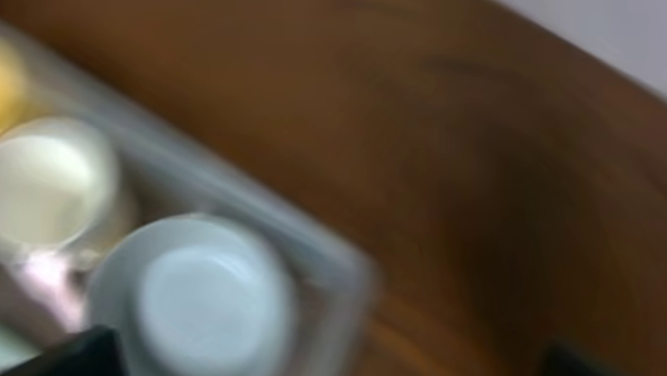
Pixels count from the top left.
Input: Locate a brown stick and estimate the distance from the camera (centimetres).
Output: Not in view
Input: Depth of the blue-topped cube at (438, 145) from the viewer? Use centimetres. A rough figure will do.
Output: Not visible
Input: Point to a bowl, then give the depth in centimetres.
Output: (192, 316), 32 centimetres
